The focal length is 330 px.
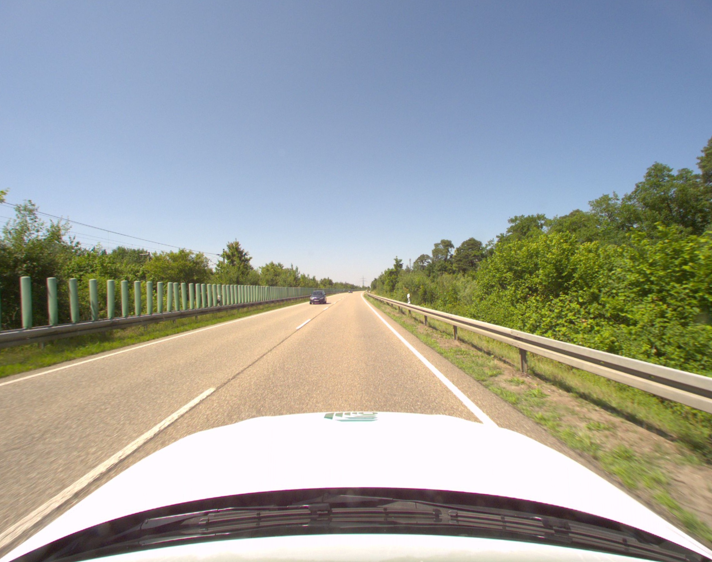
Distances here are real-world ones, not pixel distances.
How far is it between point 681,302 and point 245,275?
33816 mm

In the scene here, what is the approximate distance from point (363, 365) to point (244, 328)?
322 inches

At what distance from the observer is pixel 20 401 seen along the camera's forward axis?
4538 millimetres

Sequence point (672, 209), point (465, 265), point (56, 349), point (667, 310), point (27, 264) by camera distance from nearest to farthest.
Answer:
1. point (667, 310)
2. point (56, 349)
3. point (27, 264)
4. point (672, 209)
5. point (465, 265)

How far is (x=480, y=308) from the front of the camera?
15379mm

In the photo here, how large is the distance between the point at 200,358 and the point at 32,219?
29.1 ft

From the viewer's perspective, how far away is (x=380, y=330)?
485 inches

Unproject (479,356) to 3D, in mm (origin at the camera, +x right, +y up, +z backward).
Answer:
(2852, -1731, -7700)

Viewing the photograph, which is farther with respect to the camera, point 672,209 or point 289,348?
point 672,209

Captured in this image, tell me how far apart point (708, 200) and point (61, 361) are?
50.0m

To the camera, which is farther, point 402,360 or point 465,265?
point 465,265

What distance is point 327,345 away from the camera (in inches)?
358

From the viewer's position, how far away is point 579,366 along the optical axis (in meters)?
4.43

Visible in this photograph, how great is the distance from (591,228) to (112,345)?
47.3 metres

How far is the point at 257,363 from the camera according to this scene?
22.4 feet

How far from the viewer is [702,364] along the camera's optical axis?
218 inches

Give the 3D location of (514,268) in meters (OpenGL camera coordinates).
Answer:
(5.94, 0.47, -12.62)

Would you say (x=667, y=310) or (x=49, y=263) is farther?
(x=49, y=263)

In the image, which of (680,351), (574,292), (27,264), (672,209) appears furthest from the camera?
(672,209)

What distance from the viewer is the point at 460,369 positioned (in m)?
6.26

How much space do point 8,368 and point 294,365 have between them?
5445 millimetres

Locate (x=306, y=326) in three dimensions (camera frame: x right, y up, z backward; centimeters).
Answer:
(-212, -190, -1376)

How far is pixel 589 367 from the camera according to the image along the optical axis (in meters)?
4.29
